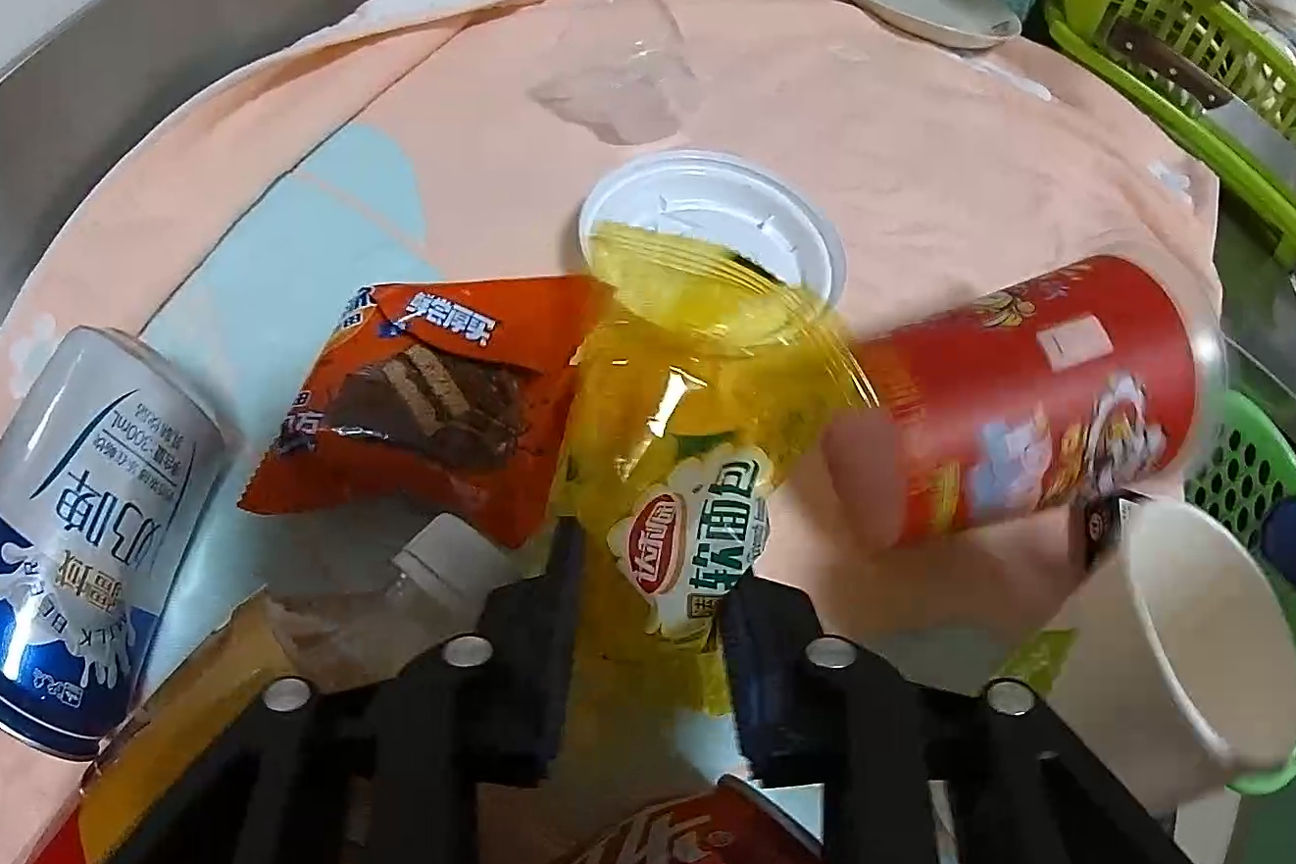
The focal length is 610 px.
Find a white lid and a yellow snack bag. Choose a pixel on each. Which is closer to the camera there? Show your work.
White lid: at (743, 211), depth: about 23.1 cm
Yellow snack bag: at (684, 525), depth: about 10.7 cm
Depths: 10.7 < 23.1
Answer: yellow snack bag
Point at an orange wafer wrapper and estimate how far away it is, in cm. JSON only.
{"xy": [420, 407], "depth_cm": 13.7}
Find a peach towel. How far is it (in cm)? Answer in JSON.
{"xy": [890, 142], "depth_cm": 28.7}
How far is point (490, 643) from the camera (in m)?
0.080
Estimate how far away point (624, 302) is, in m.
0.125
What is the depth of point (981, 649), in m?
0.150
